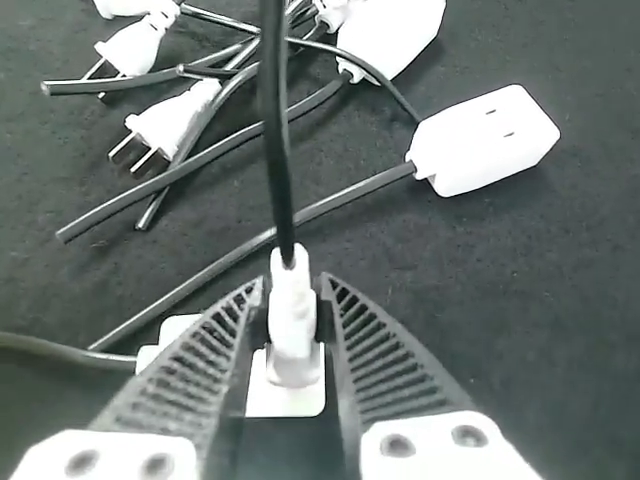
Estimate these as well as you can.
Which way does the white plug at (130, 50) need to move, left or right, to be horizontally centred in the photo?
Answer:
Right
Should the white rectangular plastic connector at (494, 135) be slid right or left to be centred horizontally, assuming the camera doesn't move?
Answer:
Left
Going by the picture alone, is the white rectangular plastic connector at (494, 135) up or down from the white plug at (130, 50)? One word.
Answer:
Down
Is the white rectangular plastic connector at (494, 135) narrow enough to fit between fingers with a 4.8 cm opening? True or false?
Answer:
True
